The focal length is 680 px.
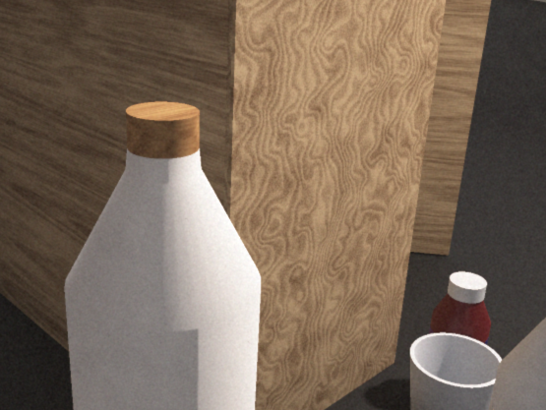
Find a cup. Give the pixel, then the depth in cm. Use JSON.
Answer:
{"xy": [448, 404], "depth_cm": 50.4}

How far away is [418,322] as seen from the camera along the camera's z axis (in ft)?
2.38

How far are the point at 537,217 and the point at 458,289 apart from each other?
52.2 cm

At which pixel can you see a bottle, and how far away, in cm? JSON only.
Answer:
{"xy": [163, 327], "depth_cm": 26.9}

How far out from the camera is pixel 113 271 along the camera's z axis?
273 millimetres

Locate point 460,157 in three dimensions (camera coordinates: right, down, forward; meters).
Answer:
(0.228, -0.057, 0.824)

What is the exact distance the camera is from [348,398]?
0.60 m

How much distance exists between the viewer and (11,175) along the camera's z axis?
2.101ft

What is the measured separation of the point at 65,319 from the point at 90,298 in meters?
0.38

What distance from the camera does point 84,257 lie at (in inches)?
11.36

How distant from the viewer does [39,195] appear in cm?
60.6

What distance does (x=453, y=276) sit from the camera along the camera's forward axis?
0.57 metres

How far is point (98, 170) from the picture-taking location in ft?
1.71

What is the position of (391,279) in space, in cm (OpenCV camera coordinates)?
(10.4, 6.6, 59.9)

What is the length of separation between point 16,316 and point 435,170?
0.51 m
